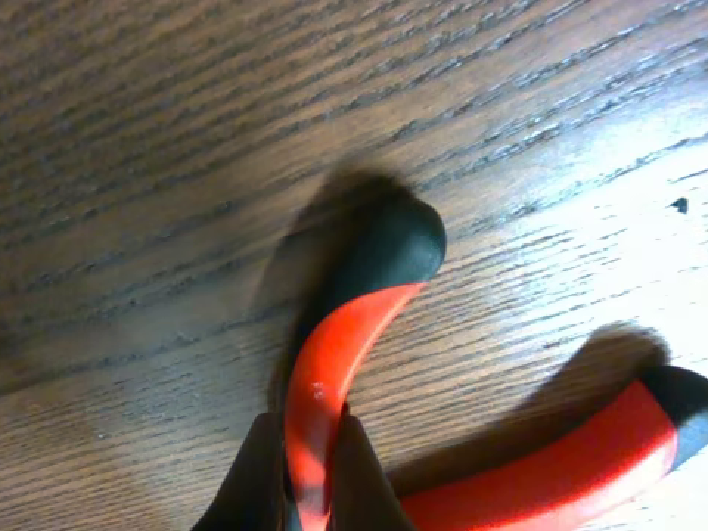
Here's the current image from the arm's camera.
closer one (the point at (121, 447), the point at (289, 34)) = The point at (289, 34).
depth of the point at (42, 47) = 2.6 inches.
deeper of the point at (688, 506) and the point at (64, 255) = The point at (688, 506).
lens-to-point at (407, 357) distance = 3.6 inches.
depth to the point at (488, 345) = 3.6 inches.
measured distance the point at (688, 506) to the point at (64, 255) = 5.4 inches.
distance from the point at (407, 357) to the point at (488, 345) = 0.6 inches.
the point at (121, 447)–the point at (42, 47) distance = 3.2 inches.
